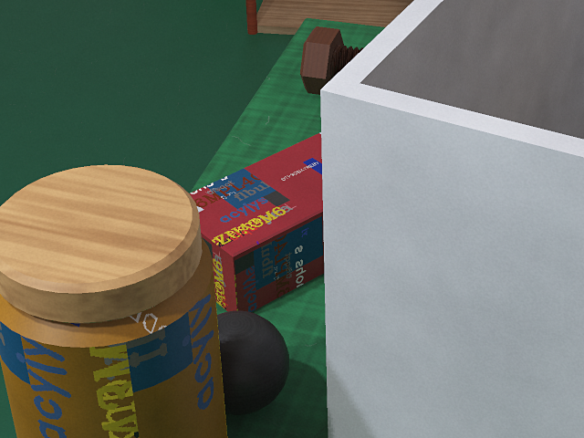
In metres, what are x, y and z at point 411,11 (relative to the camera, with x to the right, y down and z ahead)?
(0.038, -0.065, 0.408)

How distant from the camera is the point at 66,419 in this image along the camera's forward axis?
0.398 meters

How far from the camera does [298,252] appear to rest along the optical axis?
1.827 ft

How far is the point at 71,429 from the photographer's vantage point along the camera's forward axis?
400mm

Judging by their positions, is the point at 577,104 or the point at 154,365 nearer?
the point at 154,365

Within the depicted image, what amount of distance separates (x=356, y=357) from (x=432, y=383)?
0.027 meters

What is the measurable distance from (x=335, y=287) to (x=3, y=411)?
1.029 meters

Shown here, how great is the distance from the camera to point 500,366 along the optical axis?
39.3 centimetres

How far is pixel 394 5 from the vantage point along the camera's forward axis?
2073mm

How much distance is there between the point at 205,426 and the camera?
42.2cm

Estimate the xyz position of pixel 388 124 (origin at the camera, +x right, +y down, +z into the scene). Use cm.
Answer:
(2.7, -2.6, 36.5)

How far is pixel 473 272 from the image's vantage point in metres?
0.378

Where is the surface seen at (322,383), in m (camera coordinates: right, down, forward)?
(0.012, 0.066, 0.519)

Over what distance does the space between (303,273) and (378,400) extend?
0.143 m

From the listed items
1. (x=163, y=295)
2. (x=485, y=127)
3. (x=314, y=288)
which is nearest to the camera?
(x=485, y=127)

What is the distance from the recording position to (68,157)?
1.768 m

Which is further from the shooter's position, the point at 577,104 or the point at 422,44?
the point at 577,104

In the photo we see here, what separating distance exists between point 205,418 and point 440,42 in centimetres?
14.3

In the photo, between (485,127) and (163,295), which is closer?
(485,127)

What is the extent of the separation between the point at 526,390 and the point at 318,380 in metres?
0.142

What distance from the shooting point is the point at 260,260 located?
54.3 cm

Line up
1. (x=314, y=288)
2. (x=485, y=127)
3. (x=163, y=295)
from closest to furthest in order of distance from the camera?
(x=485, y=127) < (x=163, y=295) < (x=314, y=288)

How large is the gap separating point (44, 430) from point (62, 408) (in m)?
0.015
